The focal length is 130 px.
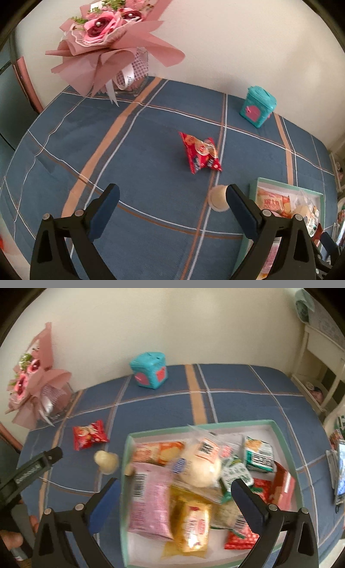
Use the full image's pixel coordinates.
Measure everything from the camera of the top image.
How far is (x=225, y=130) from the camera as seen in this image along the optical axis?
281mm

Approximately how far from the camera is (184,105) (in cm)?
32.2

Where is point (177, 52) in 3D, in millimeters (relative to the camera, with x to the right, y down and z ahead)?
(10, -188, 209)

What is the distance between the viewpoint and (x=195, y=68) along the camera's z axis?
0.350 metres

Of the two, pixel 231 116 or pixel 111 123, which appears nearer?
pixel 111 123

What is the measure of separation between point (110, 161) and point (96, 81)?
0.176 m

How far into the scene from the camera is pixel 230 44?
25.2 centimetres

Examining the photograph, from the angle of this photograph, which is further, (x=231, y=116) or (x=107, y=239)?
(x=231, y=116)

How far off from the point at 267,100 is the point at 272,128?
0.109m

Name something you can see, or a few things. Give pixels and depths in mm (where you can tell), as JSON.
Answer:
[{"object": "red snack packet", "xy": [200, 154], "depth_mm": 198}, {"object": "glass vase", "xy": [142, 68]}, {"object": "blue plaid tablecloth", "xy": [140, 150], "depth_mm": 246}, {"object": "small cream round snack", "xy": [219, 197], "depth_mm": 181}, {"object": "teal toy bin", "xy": [257, 106], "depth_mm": 263}]

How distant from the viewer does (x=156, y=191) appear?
20.6 centimetres

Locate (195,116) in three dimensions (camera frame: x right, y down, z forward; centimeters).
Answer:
(5.5, -7.4, 30.0)

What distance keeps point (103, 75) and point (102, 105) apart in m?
0.127

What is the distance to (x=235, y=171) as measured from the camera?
22.9 cm

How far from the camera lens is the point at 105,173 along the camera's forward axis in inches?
8.50

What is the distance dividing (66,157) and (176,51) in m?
0.320

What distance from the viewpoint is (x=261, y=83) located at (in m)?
0.304

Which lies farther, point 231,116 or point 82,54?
point 231,116
